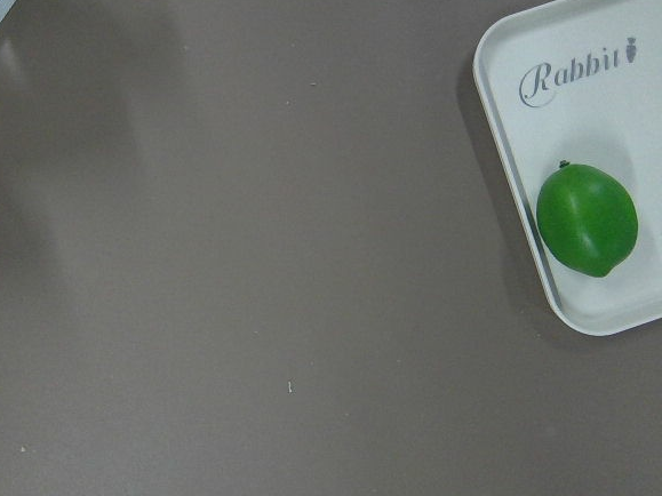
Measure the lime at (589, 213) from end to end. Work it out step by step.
Real size ~ 5.9 cm
Endpoints: (558, 261), (613, 178)
Size in the image = sqrt((613 - 558)**2 + (261 - 178)**2) = 100 px
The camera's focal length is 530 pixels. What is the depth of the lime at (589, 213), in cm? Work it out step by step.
Depth = focal length * real size / size in the image = 530 * 5.9 / 100 = 31.3 cm
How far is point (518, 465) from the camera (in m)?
0.362
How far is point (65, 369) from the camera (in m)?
0.364
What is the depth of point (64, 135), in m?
0.364
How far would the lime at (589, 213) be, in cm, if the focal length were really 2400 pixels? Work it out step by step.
Depth = focal length * real size / size in the image = 2400 * 5.9 / 100 = 141.6 cm
